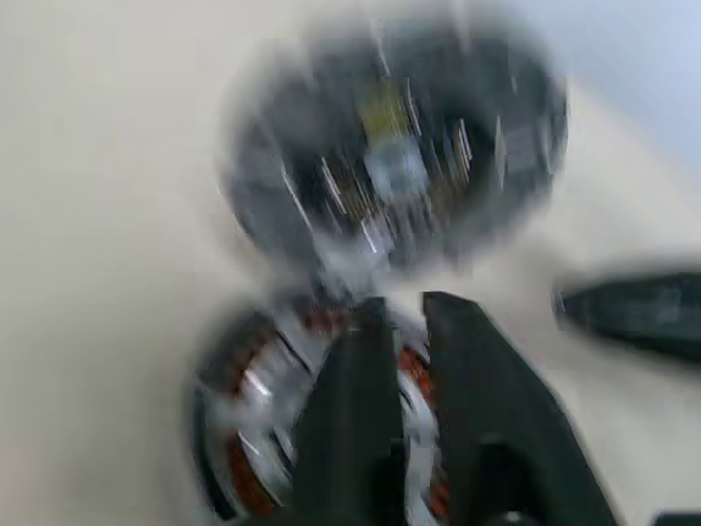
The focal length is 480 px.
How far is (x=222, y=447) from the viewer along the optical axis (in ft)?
0.388

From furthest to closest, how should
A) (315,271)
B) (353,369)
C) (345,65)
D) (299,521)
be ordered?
(315,271) > (345,65) > (353,369) > (299,521)

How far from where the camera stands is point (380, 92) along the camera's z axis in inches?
4.32

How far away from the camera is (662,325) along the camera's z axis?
0.133m

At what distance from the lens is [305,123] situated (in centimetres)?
11.2

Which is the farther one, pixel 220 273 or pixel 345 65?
pixel 220 273

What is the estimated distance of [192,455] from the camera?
121 mm

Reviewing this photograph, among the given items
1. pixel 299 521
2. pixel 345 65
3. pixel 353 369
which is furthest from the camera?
pixel 345 65

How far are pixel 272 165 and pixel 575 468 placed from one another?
0.294ft

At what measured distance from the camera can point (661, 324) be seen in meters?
0.133

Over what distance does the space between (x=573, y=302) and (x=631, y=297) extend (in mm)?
16

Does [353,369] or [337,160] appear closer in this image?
[353,369]

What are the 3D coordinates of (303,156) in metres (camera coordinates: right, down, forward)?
(-0.012, -0.026, 0.118)

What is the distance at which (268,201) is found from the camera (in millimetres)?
124

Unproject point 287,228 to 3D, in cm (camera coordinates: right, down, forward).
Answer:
(-1.7, -0.9, 13.1)

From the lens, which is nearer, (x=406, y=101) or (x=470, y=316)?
(x=470, y=316)

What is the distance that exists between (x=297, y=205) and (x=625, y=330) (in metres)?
0.098

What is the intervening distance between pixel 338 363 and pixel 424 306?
23 millimetres

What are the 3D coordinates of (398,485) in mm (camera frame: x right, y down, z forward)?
(6, 29, 63)

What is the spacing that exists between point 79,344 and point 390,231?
0.088m

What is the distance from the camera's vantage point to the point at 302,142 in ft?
0.378

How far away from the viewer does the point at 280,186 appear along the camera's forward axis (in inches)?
4.78
